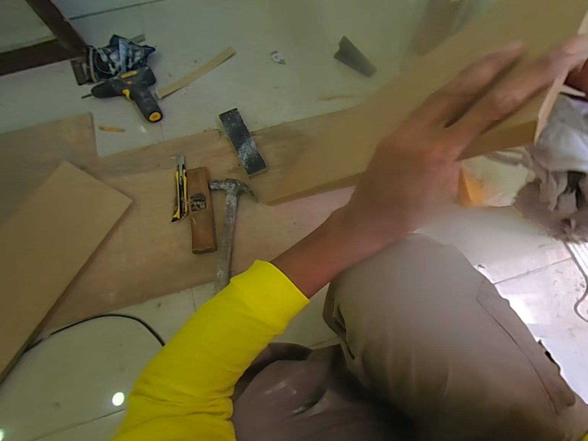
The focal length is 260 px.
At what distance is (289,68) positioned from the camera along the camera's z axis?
86.3 cm

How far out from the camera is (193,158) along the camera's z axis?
2.483ft

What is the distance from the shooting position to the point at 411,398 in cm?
28.9

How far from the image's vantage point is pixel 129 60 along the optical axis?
86.9 cm

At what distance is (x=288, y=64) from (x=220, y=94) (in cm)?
25.0

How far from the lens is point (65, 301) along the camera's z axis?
58.6 centimetres

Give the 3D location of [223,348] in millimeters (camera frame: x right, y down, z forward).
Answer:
(-63, 116, 238)

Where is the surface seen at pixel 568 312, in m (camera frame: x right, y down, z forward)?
(0.659, 0.220, 0.632)

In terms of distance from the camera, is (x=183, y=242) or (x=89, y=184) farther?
(x=89, y=184)

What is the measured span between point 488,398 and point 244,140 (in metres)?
0.715

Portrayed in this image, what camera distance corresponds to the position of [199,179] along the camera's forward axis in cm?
70.4

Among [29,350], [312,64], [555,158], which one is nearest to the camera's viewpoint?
[555,158]

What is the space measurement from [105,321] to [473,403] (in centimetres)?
67.1

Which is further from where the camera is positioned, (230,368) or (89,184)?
(89,184)

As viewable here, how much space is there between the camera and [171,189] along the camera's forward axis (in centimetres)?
70.9

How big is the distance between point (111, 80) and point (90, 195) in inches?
14.73

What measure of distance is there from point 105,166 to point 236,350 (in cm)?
74.5

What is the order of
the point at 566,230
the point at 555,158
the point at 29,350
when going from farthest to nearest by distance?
1. the point at 29,350
2. the point at 566,230
3. the point at 555,158

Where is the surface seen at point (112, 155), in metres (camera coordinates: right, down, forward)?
(-0.524, -0.187, 0.760)

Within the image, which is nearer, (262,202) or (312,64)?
(262,202)

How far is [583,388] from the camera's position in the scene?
1.964 feet

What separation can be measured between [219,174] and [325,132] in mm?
323

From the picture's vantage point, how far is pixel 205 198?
68.6 cm
